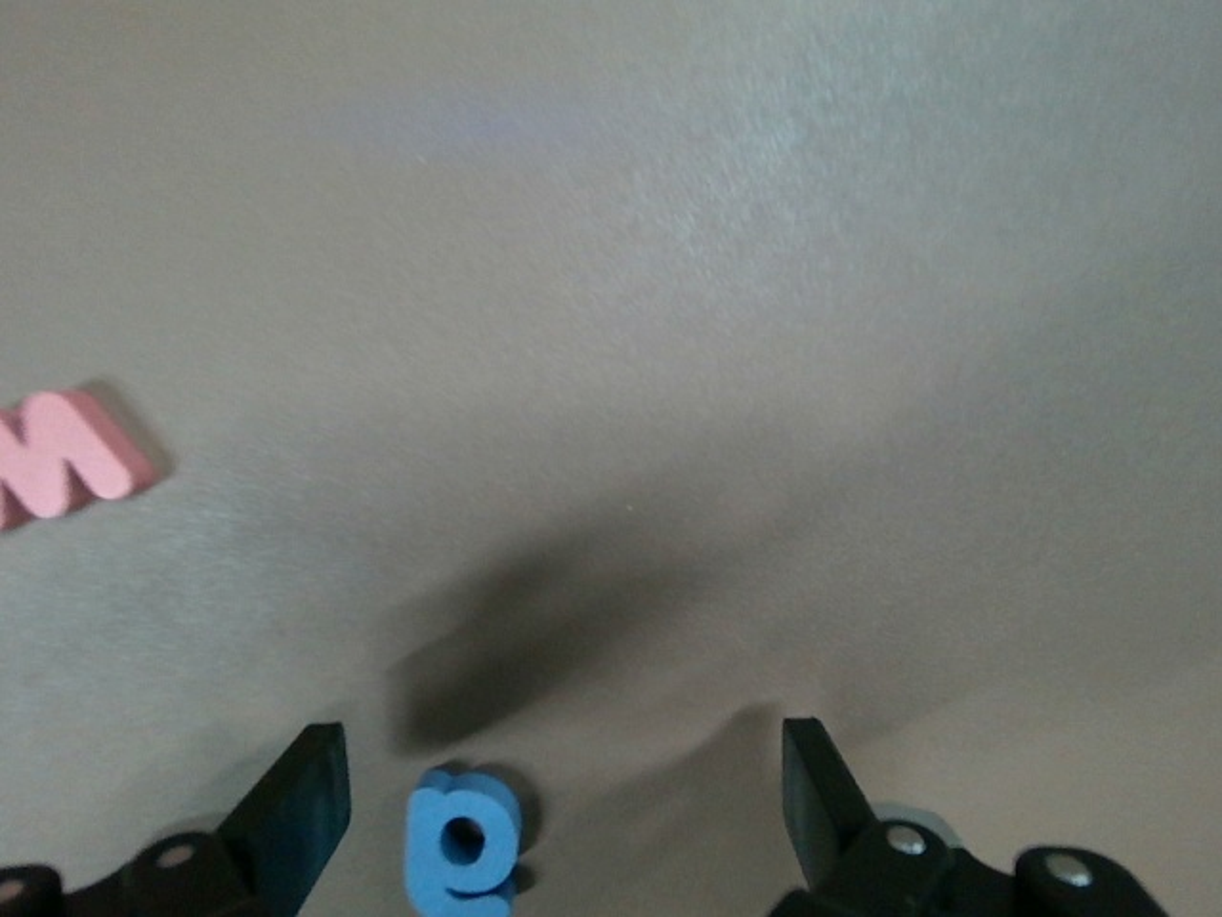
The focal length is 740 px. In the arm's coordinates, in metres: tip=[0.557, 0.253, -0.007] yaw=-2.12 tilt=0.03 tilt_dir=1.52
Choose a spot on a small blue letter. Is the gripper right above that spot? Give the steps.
Small blue letter: pixel (461, 841)
Going straight down, the gripper lands at: (566, 730)
Error right in the picture ~ -0.023 m
Error up in the picture ~ -0.024 m
Picture right, in the arm's axes = (cos(yaw), sin(yaw)) = (cos(-2.12), sin(-2.12)) = (-0.522, -0.853)
Picture up, in the arm's axes = (-sin(yaw), cos(yaw)) = (0.853, -0.522)
Move = error right * picture right + error up * picture up = -0.023 * (-0.522, -0.853) + (-0.024) * (0.853, -0.522) = (-0.008, 0.032) m
Target = tip + move = (0.557, 0.253) + (-0.008, 0.032) = (0.549, 0.285) m
Distance to move = sqrt((-0.008)**2 + 0.032**2) = 0.033 m
Lined up (within 0.02 m)? 0.033 >= 0.02, so no
